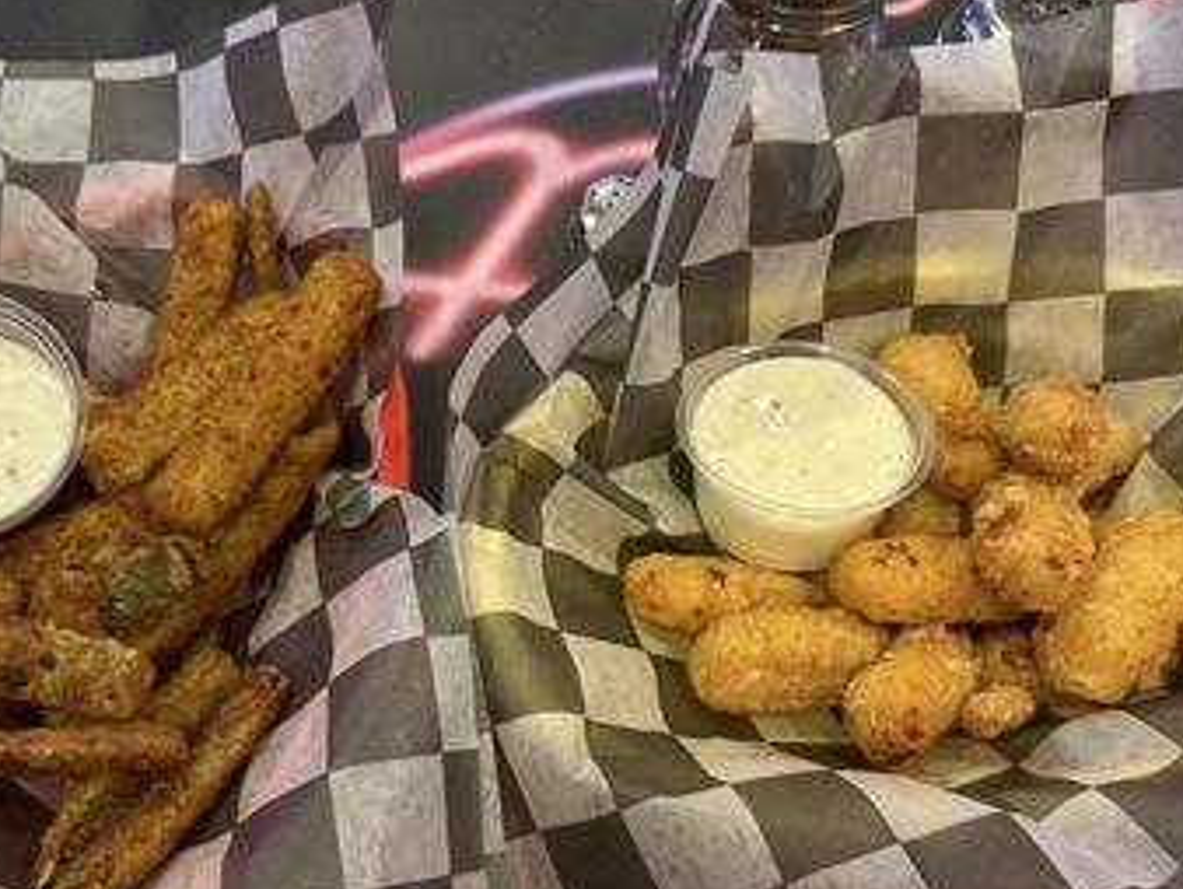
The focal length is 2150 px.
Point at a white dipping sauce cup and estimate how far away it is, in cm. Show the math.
Position in the image: (782, 519)
Edge pixels: (694, 484), (932, 453)
Span in the image = sqrt((932 - 694)**2 + (484 - 453)**2) = 240 px
Physical span ~ 5.9 cm
Depth = focal length * physical span / span in the image = 2150 * 5.9 / 240 = 52.9 cm
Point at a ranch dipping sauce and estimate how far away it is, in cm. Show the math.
Position in the image: (799, 449)
Edge pixels: (684, 446), (932, 453)
Span in the image = sqrt((932 - 684)**2 + (453 - 446)**2) = 248 px
Physical span ~ 6.2 cm
Depth = focal length * physical span / span in the image = 2150 * 6.2 / 248 = 53.8 cm
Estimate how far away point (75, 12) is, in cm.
69.4
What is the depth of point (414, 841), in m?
0.46
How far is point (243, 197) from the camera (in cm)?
55.9
